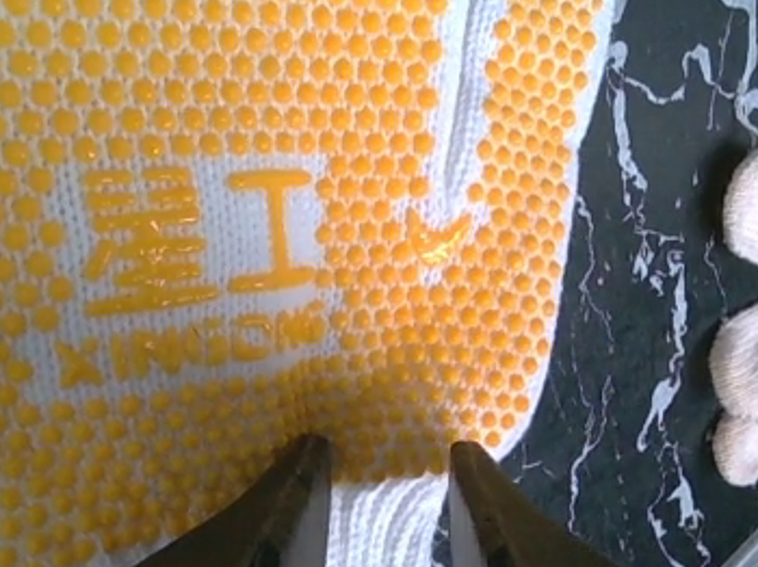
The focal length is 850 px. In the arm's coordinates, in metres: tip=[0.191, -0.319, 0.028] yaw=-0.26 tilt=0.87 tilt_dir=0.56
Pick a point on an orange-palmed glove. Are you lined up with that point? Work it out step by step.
Orange-palmed glove: pixel (144, 154)
Where the gripper would land, going straight down: (386, 458)
Error right in the image ≈ -0.038 m
Error up in the image ≈ 0.053 m
Image right, in the arm's axes = (cos(yaw), sin(yaw)) = (cos(-0.26), sin(-0.26)) = (0.966, -0.257)
Image up, in the arm's axes = (-sin(yaw), cos(yaw)) = (0.257, 0.966)
Move = error right × image right + error up × image up = -0.038 × (0.966, -0.257) + 0.053 × (0.257, 0.966) = (-0.023, 0.061) m
New position = tip + move = (0.191, -0.319) + (-0.023, 0.061) = (0.168, -0.258) m
Distance to move = √((-0.023)² + 0.061²) = 0.065 m
Lined up (within 0.02 m)? 0.065 ≥ 0.02, so no
